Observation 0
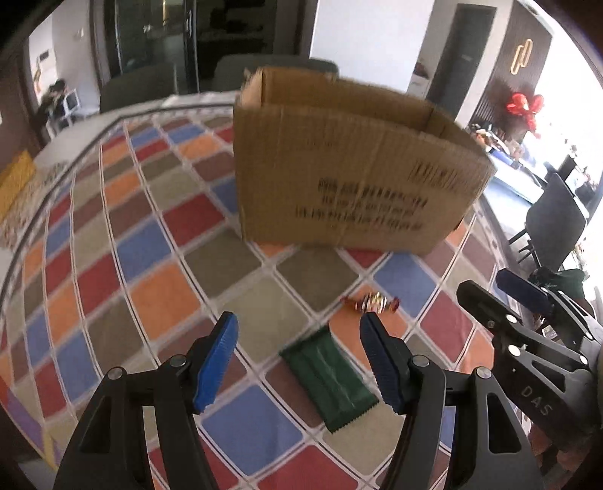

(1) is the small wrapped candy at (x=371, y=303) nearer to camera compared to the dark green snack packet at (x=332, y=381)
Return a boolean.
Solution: false
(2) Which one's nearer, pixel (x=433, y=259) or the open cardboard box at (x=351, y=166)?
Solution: the open cardboard box at (x=351, y=166)
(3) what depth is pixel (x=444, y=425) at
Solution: 15.5 cm
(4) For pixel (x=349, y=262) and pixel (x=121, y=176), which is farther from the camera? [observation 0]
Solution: pixel (x=121, y=176)
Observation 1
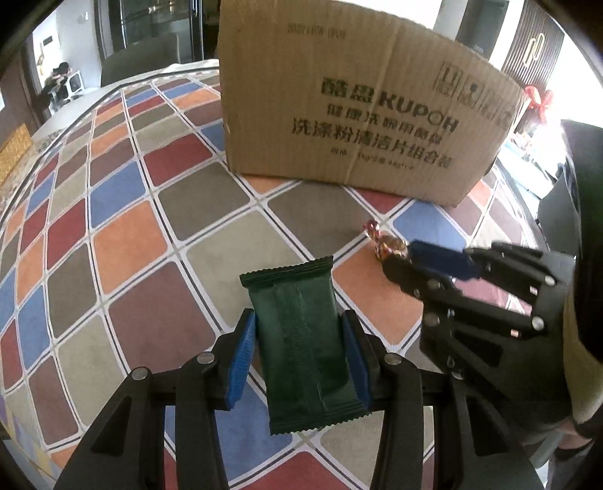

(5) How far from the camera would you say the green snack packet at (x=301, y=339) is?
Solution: 10.8 cm
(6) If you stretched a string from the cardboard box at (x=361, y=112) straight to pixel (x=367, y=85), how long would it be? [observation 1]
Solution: 2.1 cm
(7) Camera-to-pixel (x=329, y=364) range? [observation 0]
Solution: 17.9 cm
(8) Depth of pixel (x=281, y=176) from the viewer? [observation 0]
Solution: 16.8 cm
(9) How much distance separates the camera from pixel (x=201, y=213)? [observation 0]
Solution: 26.5 cm
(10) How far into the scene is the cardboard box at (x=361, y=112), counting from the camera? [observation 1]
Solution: 12.8 cm
